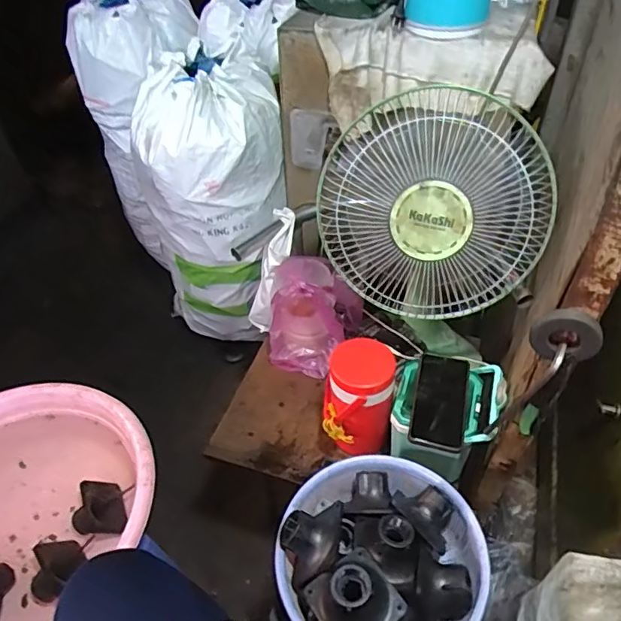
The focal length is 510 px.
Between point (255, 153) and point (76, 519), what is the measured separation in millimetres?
802

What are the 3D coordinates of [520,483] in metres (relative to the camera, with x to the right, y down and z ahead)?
(0.527, 0.434, 1.270)

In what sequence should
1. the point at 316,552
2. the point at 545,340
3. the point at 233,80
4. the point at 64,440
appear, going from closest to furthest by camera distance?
the point at 545,340, the point at 316,552, the point at 64,440, the point at 233,80

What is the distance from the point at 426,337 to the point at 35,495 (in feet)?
2.453

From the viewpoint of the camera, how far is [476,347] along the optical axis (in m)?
1.034

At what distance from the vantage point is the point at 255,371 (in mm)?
1058

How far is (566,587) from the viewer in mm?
837

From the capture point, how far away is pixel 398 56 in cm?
100.0

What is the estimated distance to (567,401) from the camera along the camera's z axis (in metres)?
1.156

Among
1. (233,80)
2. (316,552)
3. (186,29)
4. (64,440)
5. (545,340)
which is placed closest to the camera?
(545,340)

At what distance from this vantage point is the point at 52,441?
913 millimetres

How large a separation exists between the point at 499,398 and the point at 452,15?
71.8cm

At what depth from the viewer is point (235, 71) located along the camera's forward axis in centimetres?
115.0

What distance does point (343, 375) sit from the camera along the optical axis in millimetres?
787

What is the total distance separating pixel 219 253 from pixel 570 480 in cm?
95.3

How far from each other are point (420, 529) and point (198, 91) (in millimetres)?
940

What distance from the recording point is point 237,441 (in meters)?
0.931

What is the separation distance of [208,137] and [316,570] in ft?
2.756

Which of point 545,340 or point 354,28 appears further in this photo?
point 354,28

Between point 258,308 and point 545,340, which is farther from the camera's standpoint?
point 258,308

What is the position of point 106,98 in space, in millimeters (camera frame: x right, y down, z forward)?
(-585, -606, 1452)

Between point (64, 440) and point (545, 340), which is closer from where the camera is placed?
point (545, 340)

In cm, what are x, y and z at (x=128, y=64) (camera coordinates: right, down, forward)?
(-49.7, -67.4, 138.8)
